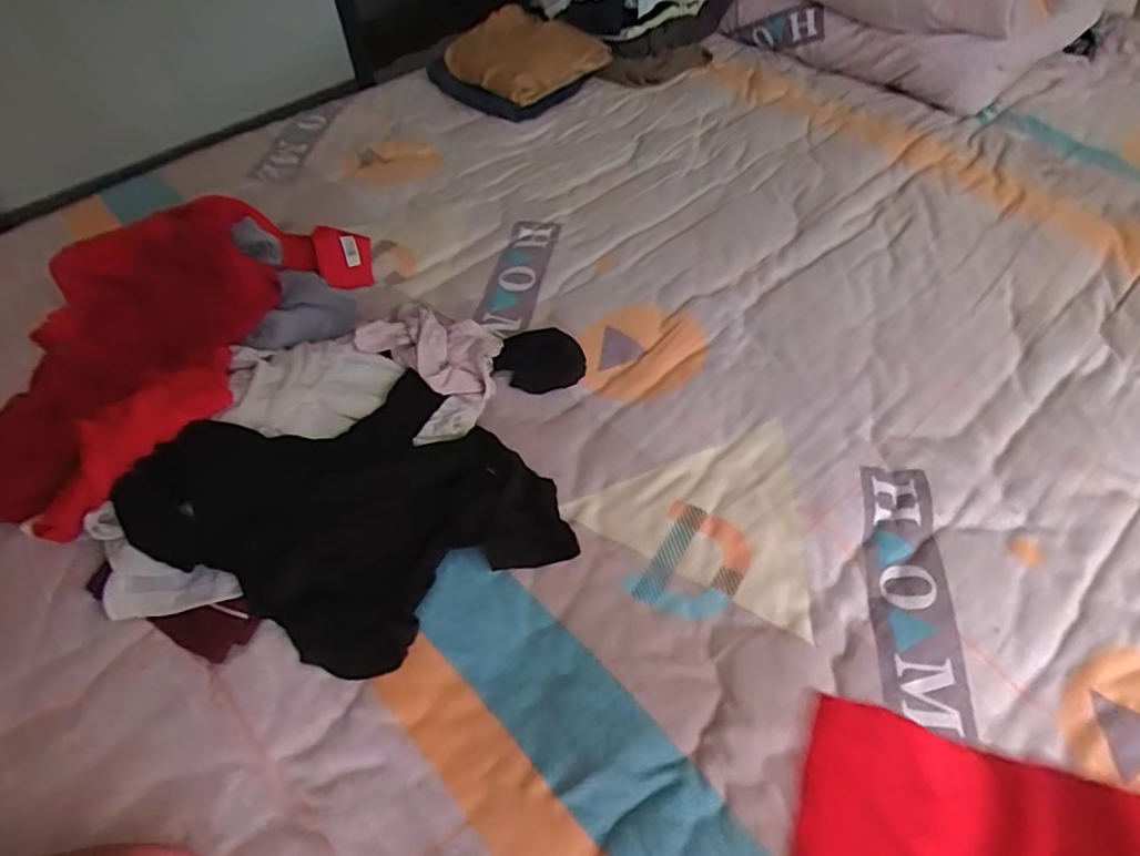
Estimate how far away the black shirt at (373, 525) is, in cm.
62.8
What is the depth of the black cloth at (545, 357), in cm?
75.5
